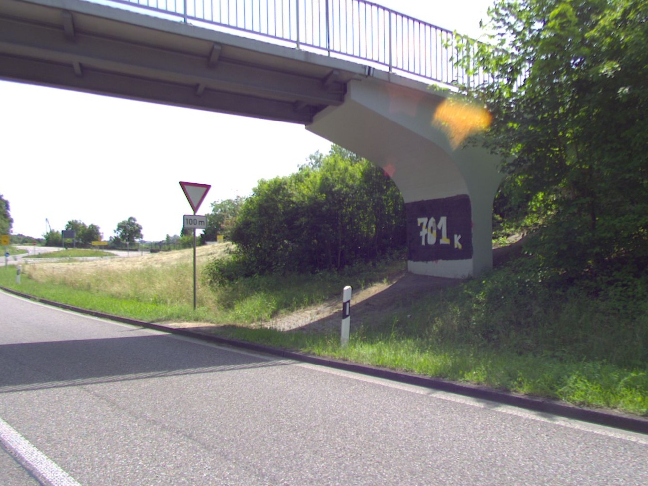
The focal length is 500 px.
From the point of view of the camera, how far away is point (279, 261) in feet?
54.0

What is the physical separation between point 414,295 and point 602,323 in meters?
4.60

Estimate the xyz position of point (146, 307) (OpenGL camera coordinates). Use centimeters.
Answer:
(-490, -175, -1428)

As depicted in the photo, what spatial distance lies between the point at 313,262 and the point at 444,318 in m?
7.59

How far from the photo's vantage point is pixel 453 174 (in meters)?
11.3

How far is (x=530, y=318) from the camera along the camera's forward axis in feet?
26.4

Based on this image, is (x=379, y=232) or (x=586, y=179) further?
(x=379, y=232)

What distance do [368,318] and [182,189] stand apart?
5.48 meters

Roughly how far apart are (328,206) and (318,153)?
37.8 metres

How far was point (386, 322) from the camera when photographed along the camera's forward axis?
965cm

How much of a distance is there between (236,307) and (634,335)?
9.83 metres

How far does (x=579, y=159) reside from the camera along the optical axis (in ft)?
30.0

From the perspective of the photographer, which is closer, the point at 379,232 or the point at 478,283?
the point at 478,283

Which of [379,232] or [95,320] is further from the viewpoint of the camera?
[379,232]

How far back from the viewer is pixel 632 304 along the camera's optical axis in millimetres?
7716

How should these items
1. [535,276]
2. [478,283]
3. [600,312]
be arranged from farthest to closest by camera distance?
[478,283] > [535,276] > [600,312]

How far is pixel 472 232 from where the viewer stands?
1119cm

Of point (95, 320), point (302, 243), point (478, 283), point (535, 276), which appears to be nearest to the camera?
point (535, 276)

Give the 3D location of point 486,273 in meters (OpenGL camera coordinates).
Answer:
(3.74, -0.68, -11.15)

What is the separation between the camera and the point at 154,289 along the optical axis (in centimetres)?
1750

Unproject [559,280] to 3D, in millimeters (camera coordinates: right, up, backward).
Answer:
(4302, -663, -8767)

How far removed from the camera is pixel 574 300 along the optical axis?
8434mm

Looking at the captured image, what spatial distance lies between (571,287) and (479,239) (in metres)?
2.74
